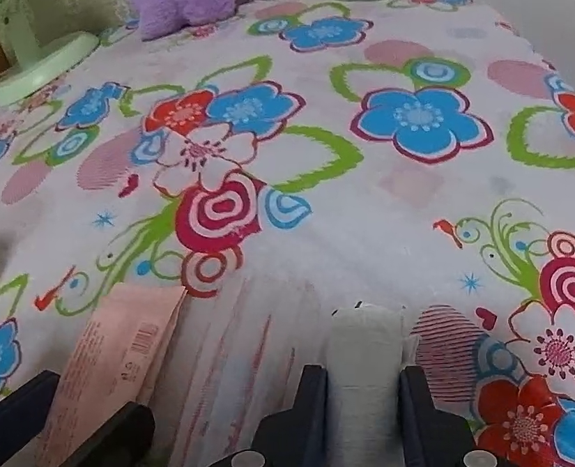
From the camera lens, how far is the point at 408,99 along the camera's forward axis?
9.97 inches

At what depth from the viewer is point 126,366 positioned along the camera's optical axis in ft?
0.474

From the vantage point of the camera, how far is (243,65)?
0.332 meters

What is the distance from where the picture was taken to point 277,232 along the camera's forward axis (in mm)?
193

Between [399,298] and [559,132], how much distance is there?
0.154 metres

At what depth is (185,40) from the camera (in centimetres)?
42.1

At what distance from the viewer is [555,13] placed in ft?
1.703

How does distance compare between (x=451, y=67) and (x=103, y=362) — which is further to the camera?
(x=451, y=67)

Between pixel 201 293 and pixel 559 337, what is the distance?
0.144 meters

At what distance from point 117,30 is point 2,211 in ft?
1.272

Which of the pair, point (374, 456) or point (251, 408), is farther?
point (251, 408)

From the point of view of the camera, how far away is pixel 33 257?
22.3cm

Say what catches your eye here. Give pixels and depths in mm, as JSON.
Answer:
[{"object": "striped pack", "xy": [240, 364], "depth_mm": 152}, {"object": "pink packet", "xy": [121, 350], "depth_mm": 149}]

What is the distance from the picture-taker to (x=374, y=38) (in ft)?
1.086

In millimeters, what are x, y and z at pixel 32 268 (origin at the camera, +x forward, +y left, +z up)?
(216, 149, -16)

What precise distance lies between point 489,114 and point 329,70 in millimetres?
123

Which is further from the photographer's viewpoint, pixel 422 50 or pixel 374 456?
pixel 422 50

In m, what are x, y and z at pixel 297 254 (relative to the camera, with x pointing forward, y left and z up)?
(0.182, -0.004, -0.009)
